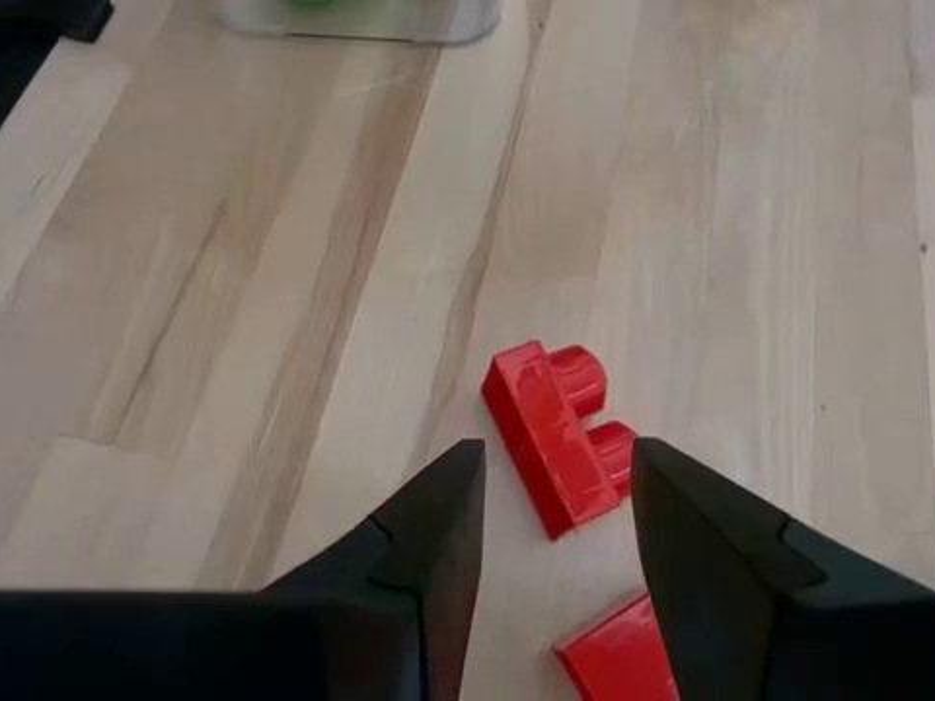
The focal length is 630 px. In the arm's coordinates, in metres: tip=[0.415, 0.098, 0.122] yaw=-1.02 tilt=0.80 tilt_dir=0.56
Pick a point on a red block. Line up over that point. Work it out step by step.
Red block: pixel (558, 439)
Going straight down, the gripper lands at: (533, 557)
Error right in the image ~ 0.008 m
Error up in the image ~ 0.034 m
Image right, in the arm's axes = (cos(yaw), sin(yaw)) = (cos(-1.02), sin(-1.02)) = (0.523, -0.852)
Image up, in the arm's axes = (-sin(yaw), cos(yaw)) = (0.852, 0.523)
Move = error right * image right + error up * image up = 0.008 * (0.523, -0.852) + 0.034 * (0.852, 0.523) = (0.033, 0.011) m
Goal = tip + move = (0.415, 0.098) + (0.033, 0.011) = (0.448, 0.109) m
Distance to move = sqrt(0.033**2 + 0.011**2) = 0.035 m
Already lined up (within 0.02 m)? 0.035 >= 0.02, so no
